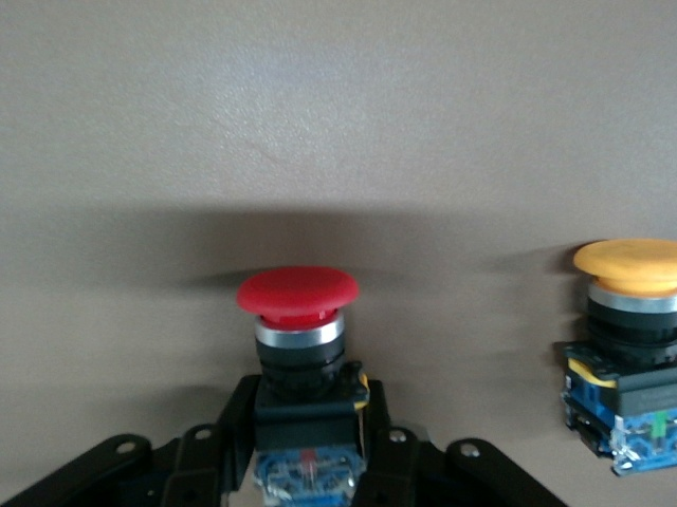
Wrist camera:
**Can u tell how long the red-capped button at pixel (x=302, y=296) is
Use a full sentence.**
Taking its longest dimension, the red-capped button at pixel (x=302, y=296) measures about 3.7 centimeters.

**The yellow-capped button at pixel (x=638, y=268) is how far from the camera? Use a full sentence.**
In this image, the depth of the yellow-capped button at pixel (x=638, y=268) is roughly 13.6 centimeters.

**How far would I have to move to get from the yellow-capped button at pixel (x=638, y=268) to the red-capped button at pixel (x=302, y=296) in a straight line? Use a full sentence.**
The straight-line distance between the yellow-capped button at pixel (x=638, y=268) and the red-capped button at pixel (x=302, y=296) is 11.2 centimeters.

